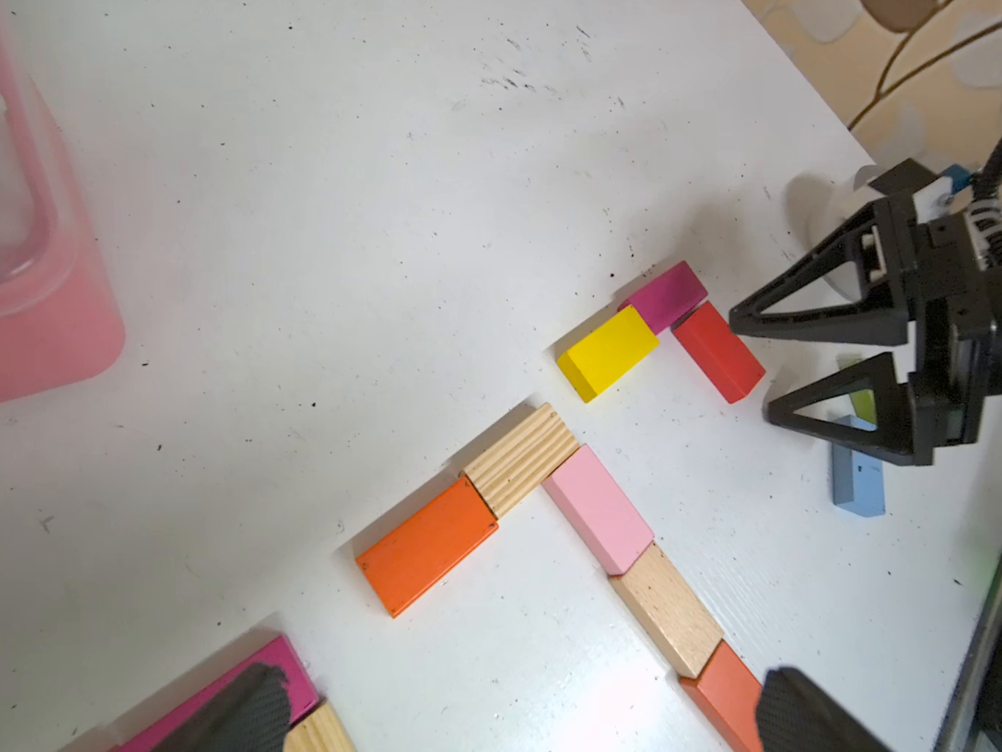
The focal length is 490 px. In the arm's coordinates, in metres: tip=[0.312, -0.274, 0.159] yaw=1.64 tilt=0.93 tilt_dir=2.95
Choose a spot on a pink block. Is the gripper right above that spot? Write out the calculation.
Pink block: at (584, 491)
Spot straight below the gripper: (420, 664)
Error right in the picture ≈ 0.075 m
Error up in the picture ≈ 0.075 m
Picture right, in the arm's axes = (cos(yaw), sin(yaw)) = (cos(1.64), sin(1.64)) = (-0.069, 0.998)
Picture up, in the arm's axes = (-sin(yaw), cos(yaw)) = (-0.998, -0.069)
Move = error right * picture right + error up * picture up = 0.075 * (-0.069, 0.998) + 0.075 * (-0.998, -0.069) = (-0.080, 0.070) m
Goal = tip + move = (0.312, -0.274) + (-0.080, 0.070) = (0.232, -0.204) m
Length of the move = sqrt((-0.080)^2 + 0.070^2) = 0.106 m
Lined up (within 0.02 m)? 0.106 >= 0.02, so no
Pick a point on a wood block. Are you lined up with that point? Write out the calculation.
Wood block: at (683, 628)
Spot straight below the gripper: (420, 664)
Error right in the picture ≈ 0.129 m
Error up in the picture ≈ 0.014 m
Picture right, in the arm's axes = (cos(yaw), sin(yaw)) = (cos(1.64), sin(1.64)) = (-0.069, 0.998)
Picture up, in the arm's axes = (-sin(yaw), cos(yaw)) = (-0.998, -0.069)
Move = error right * picture right + error up * picture up = 0.129 * (-0.069, 0.998) + 0.014 * (-0.998, -0.069) = (-0.023, 0.128) m
Goal = tip + move = (0.312, -0.274) + (-0.023, 0.128) = (0.289, -0.146) m
Length of the move = sqrt((-0.023)^2 + 0.128^2) = 0.130 m
Lined up (within 0.02 m)? 0.130 >= 0.02, so no
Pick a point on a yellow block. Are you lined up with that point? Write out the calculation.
Yellow block: at (624, 341)
Spot straight below the gripper: (420, 664)
Error right in the picture ≈ 0.103 m
Error up in the picture ≈ 0.162 m
Picture right, in the arm's axes = (cos(yaw), sin(yaw)) = (cos(1.64), sin(1.64)) = (-0.069, 0.998)
Picture up, in the arm's axes = (-sin(yaw), cos(yaw)) = (-0.998, -0.069)
Move = error right * picture right + error up * picture up = 0.103 * (-0.069, 0.998) + 0.162 * (-0.998, -0.069) = (-0.169, 0.092) m
Goal = tip + move = (0.312, -0.274) + (-0.169, 0.092) = (0.143, -0.182) m
Length of the move = sqrt((-0.169)^2 + 0.092^2) = 0.192 m
Lined up (within 0.02 m)? 0.192 >= 0.02, so no
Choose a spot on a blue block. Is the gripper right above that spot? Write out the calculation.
Blue block: at (859, 494)
Spot straight below the gripper: (420, 664)
Error right in the picture ≈ 0.275 m
Error up in the picture ≈ 0.092 m
Picture right, in the arm's axes = (cos(yaw), sin(yaw)) = (cos(1.64), sin(1.64)) = (-0.069, 0.998)
Picture up, in the arm's axes = (-sin(yaw), cos(yaw)) = (-0.998, -0.069)
Move = error right * picture right + error up * picture up = 0.275 * (-0.069, 0.998) + 0.092 * (-0.998, -0.069) = (-0.111, 0.268) m
Goal = tip + move = (0.312, -0.274) + (-0.111, 0.268) = (0.201, -0.006) m
Length of the move = sqrt((-0.111)^2 + 0.268^2) = 0.290 m
Lined up (within 0.02 m)? 0.290 >= 0.02, so no
